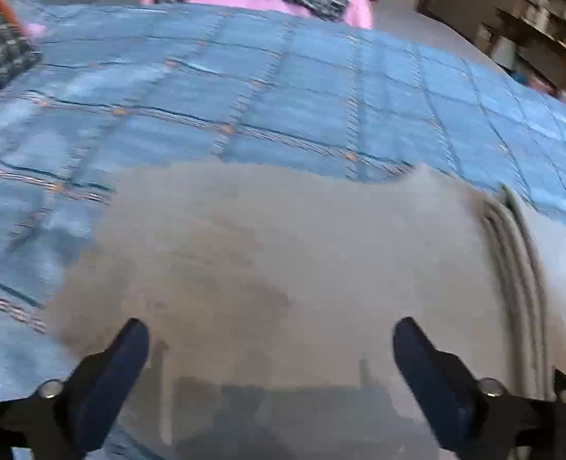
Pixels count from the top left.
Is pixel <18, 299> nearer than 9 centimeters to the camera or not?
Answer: Nope.
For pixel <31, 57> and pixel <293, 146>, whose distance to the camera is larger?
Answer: Pixel <31, 57>.
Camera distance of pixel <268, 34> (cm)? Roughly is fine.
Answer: Approx. 52 centimeters.
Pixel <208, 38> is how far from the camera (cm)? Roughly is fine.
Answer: Approx. 49 centimeters.
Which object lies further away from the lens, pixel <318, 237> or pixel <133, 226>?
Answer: Pixel <318, 237>.
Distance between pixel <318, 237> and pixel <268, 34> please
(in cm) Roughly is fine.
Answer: Approx. 46 centimeters.
